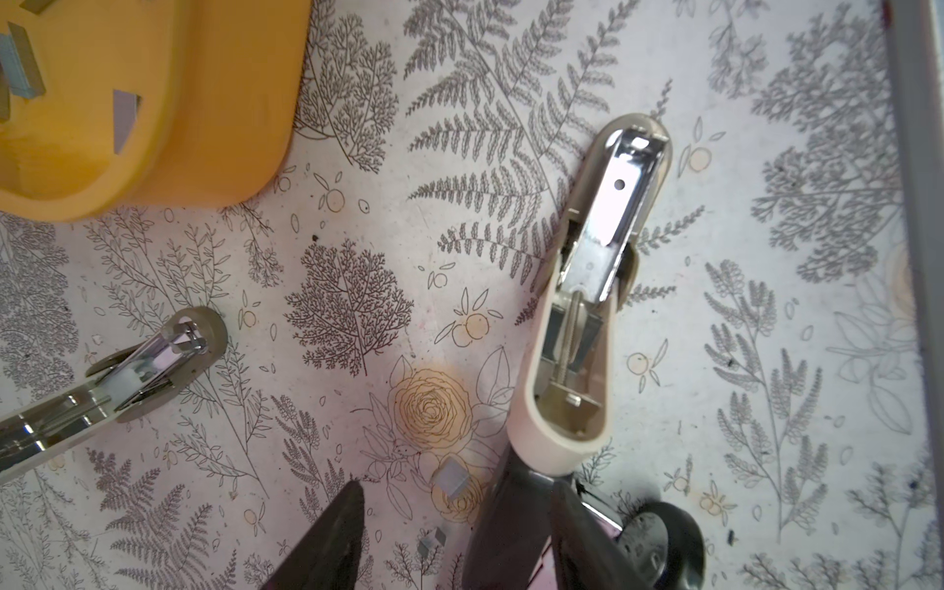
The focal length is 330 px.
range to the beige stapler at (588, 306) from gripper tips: 3 in
